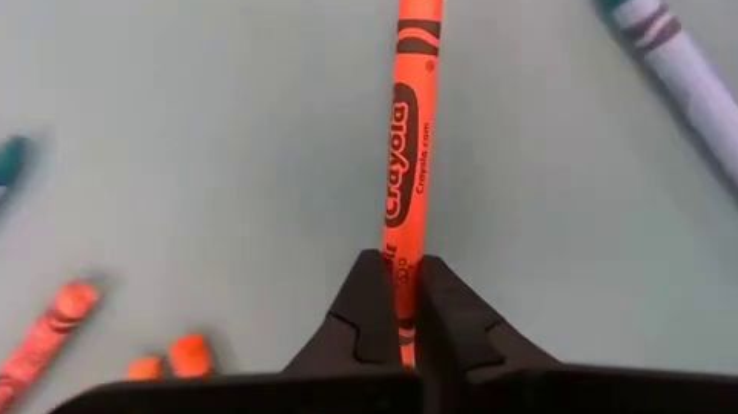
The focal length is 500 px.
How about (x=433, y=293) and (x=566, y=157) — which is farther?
(x=566, y=157)

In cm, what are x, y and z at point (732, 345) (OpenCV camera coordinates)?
(8.7, 3.3, 12.1)

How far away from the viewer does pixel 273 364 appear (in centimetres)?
13.4

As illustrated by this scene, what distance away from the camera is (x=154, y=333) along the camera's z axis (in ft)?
0.446

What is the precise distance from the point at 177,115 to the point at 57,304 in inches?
2.41

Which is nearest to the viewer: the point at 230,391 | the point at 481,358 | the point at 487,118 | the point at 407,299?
the point at 230,391

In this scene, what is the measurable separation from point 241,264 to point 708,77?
0.115 meters

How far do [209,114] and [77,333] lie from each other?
0.075 m

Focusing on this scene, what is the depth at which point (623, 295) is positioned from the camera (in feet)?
0.398

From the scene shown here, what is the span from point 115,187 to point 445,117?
3.42 inches

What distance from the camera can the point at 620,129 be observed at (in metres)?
0.113

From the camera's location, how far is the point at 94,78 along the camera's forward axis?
122 millimetres

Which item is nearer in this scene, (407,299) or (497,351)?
(497,351)

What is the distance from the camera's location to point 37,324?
0.132m

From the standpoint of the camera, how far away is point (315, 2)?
0.114 meters

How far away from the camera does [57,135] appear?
0.127m

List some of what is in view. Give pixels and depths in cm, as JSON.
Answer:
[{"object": "orange crayon", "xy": [407, 147], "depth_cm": 9.8}]

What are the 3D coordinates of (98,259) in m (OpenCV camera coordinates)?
(-0.074, 0.014, 0.133)
